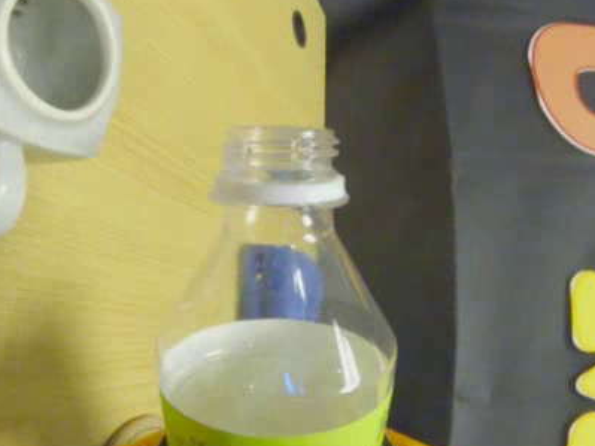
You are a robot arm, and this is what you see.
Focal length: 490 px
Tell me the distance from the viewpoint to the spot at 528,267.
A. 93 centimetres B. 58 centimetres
B. 58 centimetres
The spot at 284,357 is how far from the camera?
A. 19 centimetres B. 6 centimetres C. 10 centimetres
C. 10 centimetres
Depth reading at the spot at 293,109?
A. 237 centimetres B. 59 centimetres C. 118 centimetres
B. 59 centimetres
